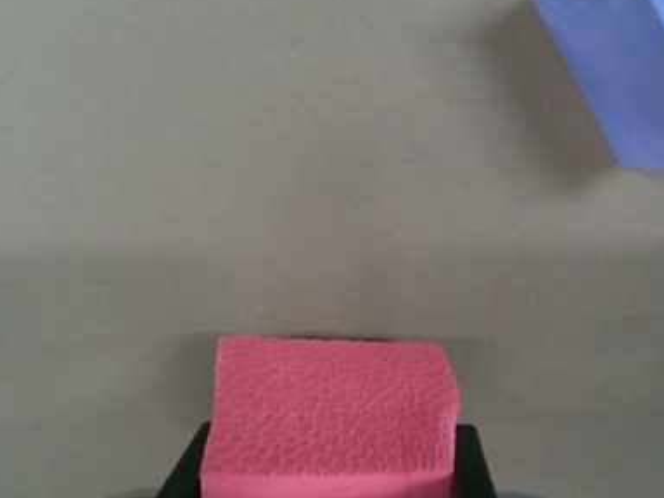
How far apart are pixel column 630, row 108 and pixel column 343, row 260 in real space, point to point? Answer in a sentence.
The distance from pixel column 630, row 108 to pixel column 343, row 260 is 9.1 centimeters.

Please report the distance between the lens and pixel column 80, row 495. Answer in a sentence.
The depth of pixel column 80, row 495 is 21.3 centimeters.

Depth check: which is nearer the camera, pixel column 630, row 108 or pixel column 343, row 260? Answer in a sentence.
Between pixel column 343, row 260 and pixel column 630, row 108, the nearer to the camera turns out to be pixel column 630, row 108.

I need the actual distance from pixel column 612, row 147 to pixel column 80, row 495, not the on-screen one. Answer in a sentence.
The segment joining pixel column 612, row 147 and pixel column 80, row 495 has a length of 19.5 centimeters.

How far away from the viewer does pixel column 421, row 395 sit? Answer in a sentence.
Seen from the camera, pixel column 421, row 395 lies at a depth of 16.2 centimeters.

